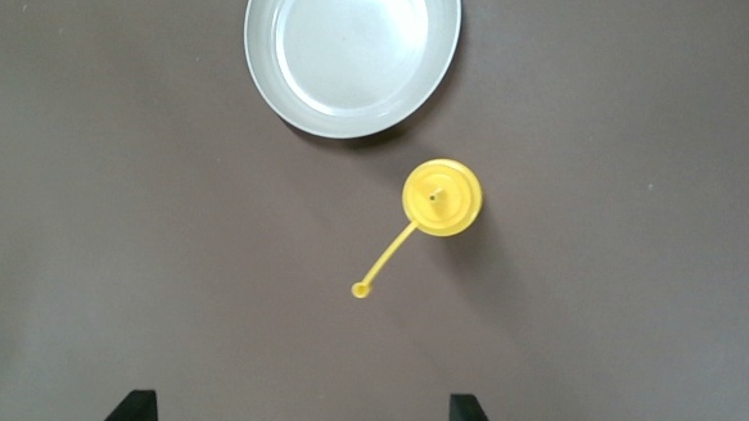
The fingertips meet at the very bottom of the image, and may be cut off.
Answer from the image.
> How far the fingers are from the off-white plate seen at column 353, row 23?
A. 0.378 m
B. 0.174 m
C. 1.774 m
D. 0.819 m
A. 0.378 m
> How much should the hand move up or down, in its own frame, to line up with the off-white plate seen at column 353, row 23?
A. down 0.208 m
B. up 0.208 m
B. up 0.208 m
